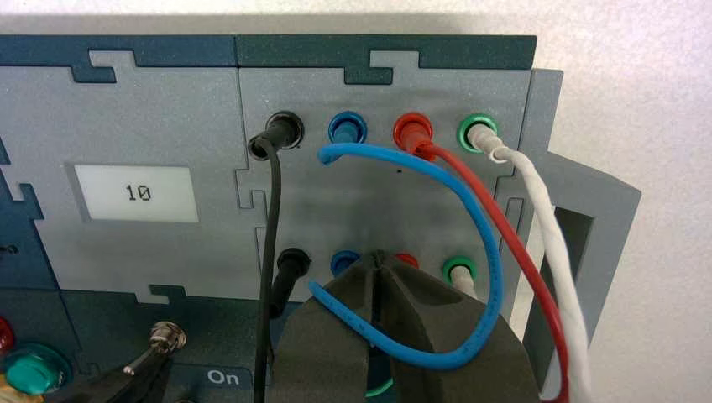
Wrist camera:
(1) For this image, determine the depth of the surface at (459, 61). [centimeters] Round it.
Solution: around 11 centimeters
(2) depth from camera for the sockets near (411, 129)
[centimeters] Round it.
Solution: around 12 centimeters
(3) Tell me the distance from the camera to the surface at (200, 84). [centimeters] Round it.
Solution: around 12 centimeters
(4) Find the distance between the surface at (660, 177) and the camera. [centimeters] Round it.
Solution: around 15 centimeters
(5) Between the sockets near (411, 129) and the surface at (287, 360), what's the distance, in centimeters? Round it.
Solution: around 8 centimeters
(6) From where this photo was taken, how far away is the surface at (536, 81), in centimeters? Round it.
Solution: around 11 centimeters
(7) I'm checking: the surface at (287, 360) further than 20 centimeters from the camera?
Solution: no
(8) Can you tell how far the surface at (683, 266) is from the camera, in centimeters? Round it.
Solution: around 17 centimeters
